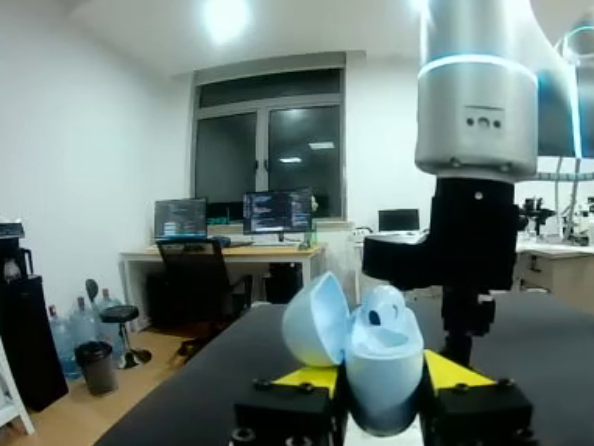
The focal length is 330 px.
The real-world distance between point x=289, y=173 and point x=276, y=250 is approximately 1.079 metres.
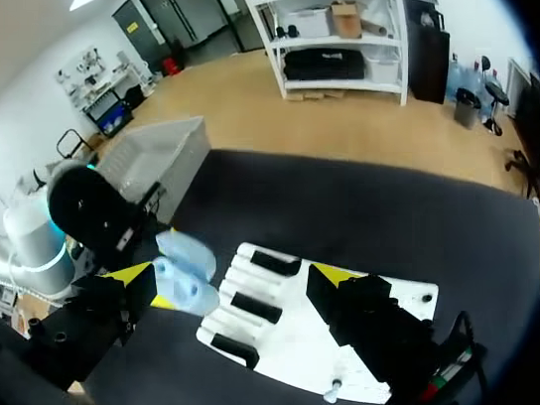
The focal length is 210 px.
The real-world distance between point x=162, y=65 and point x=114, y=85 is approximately 1.191 metres.
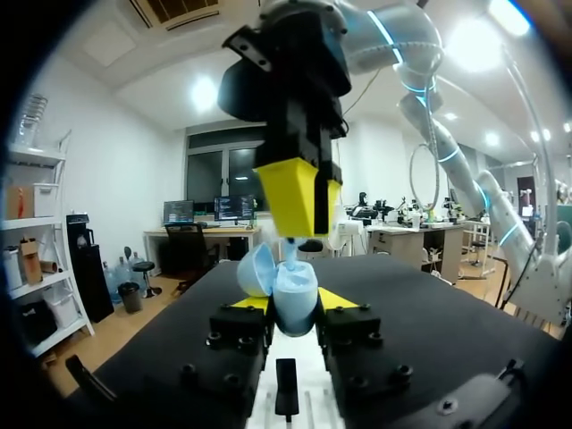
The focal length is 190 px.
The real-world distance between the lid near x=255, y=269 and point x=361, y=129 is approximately 3.133 metres.
